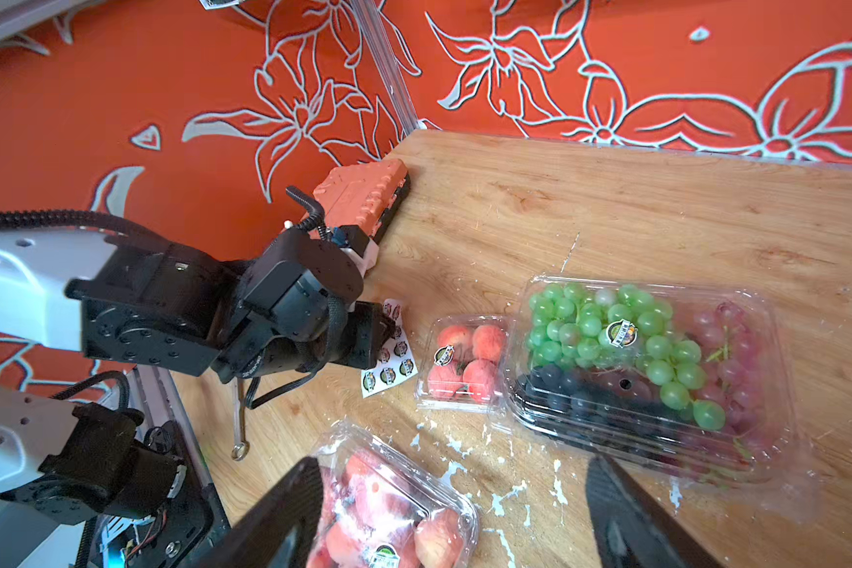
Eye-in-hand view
[request] How far sideways must you move the gripper to be aligned with the small metal wrench at pixel [242, 444]? (Unit: centimetres) Use a full sentence.
[reply] The lateral move that lines the hand up with the small metal wrench at pixel [242, 444] is 27.4 cm left.
[request] Along the approach axis only, how far from the fingertips to the small metal wrench at pixel [242, 444]? (Unit: centimetres) Use a full sentence.
[reply] The approach-axis offset between the TCP and the small metal wrench at pixel [242, 444] is 22.5 cm.
